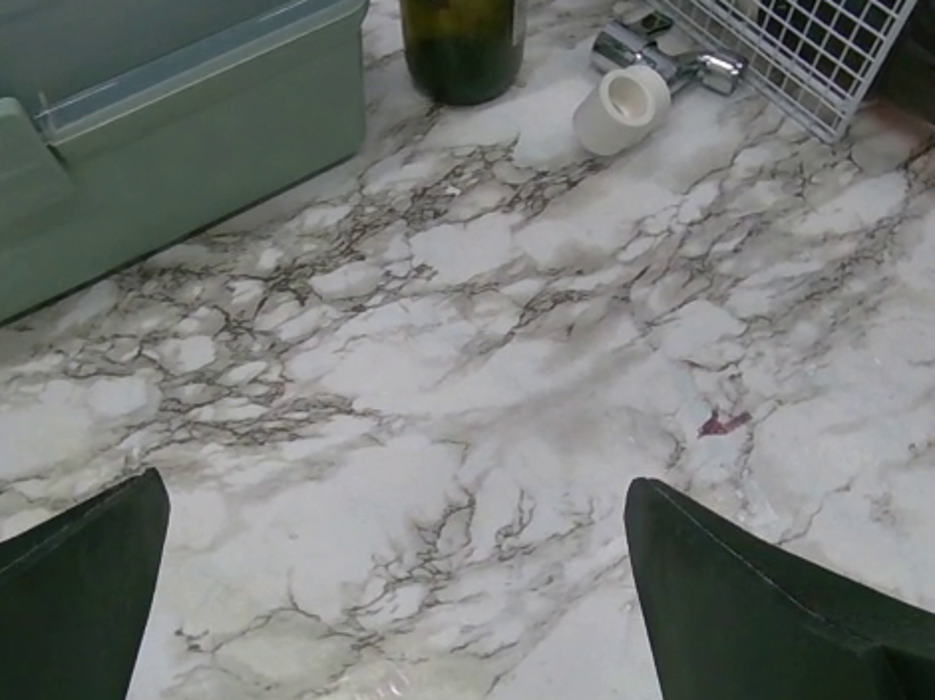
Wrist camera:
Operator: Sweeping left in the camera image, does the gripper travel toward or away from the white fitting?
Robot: Away from.
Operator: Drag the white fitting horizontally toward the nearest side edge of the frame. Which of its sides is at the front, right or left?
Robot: Right.
